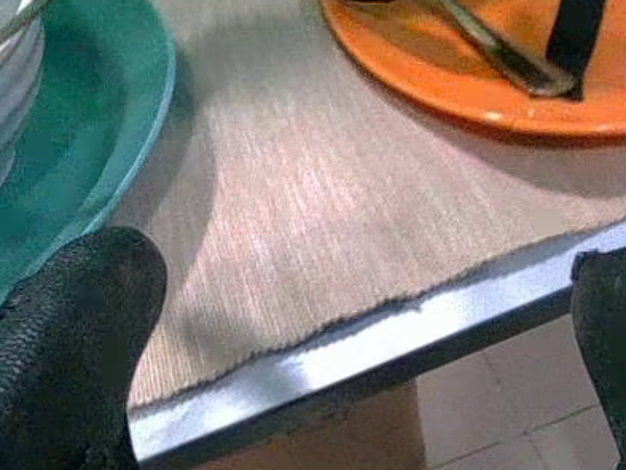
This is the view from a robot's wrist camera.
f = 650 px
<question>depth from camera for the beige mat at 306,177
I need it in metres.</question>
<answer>Roughly 0.232 m.</answer>
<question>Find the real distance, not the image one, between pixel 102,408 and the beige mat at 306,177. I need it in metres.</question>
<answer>Roughly 0.161 m.</answer>
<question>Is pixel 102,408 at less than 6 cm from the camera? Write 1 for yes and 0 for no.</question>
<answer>0</answer>
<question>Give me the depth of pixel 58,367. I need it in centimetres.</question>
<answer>Roughly 6.7 cm.</answer>
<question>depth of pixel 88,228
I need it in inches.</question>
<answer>Roughly 7.4 in.</answer>
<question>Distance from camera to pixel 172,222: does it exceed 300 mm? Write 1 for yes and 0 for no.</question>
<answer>0</answer>
